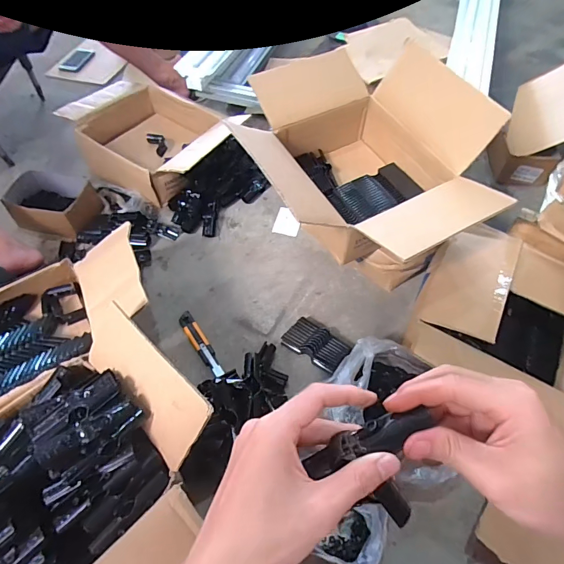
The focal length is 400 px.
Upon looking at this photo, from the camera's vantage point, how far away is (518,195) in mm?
1136

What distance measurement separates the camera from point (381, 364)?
79.3cm

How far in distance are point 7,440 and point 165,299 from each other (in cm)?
40.7

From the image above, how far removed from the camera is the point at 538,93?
3.681ft

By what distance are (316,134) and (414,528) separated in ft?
2.74

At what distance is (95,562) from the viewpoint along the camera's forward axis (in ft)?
1.77

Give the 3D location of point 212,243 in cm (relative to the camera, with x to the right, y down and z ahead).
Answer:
(-18.2, -10.1, 103.5)

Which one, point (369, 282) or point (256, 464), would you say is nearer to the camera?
point (256, 464)

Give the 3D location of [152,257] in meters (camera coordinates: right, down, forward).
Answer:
(-0.330, -0.062, 1.011)

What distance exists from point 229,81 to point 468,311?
101.1 cm

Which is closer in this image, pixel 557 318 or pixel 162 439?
pixel 162 439

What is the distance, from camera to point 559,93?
3.522ft

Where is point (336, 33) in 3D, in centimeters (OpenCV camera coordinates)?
(20.0, -90.8, 144.5)

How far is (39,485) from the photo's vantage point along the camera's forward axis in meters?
0.56

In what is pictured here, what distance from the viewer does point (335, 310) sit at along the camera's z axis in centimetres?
91.4

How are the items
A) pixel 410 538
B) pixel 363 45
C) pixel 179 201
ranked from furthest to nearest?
pixel 363 45 > pixel 179 201 > pixel 410 538

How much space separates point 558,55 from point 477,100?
1.14m

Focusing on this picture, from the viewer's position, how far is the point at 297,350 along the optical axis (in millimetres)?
864

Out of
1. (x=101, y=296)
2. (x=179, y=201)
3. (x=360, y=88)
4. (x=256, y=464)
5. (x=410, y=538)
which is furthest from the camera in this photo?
(x=179, y=201)

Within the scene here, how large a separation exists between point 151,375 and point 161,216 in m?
0.57

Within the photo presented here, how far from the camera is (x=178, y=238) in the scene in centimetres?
104.6

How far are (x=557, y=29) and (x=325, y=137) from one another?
1406 millimetres
